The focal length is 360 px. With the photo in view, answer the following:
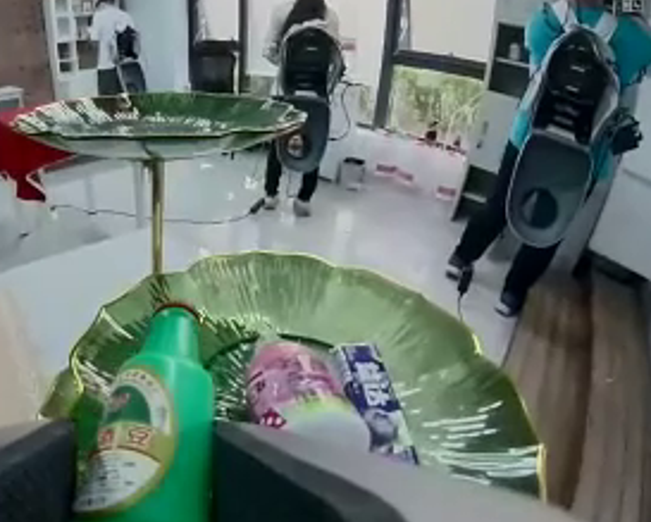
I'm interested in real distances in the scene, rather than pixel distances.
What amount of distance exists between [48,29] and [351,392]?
5.208 m

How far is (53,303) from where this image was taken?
14.41 inches

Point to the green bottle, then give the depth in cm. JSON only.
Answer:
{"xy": [146, 461], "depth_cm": 7.9}

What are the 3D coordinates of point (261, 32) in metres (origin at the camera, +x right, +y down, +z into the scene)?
(-0.512, -2.513, 3.641)

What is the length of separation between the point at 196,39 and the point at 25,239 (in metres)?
3.676

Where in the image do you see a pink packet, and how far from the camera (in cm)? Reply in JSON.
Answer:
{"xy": [289, 382], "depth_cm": 14.2}

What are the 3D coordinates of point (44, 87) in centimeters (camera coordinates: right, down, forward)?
(-335.0, -234.4, 334.1)

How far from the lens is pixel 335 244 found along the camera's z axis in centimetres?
229.0

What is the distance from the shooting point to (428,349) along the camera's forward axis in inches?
8.00

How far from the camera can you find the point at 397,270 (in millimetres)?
2160

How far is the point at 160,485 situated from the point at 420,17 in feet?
12.102

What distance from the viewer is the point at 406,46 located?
313.6 centimetres

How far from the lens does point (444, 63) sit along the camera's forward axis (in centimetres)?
303.1

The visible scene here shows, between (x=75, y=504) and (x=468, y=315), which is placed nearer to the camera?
(x=75, y=504)

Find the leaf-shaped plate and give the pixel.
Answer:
[480, 404]

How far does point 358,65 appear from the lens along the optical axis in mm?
3334

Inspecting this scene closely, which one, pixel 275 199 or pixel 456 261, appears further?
pixel 275 199

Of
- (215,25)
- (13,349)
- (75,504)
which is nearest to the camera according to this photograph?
(75,504)

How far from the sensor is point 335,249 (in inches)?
87.87

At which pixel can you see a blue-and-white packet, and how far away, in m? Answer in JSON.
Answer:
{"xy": [377, 387], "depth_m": 0.170}

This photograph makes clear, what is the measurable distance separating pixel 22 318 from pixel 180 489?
40.6cm
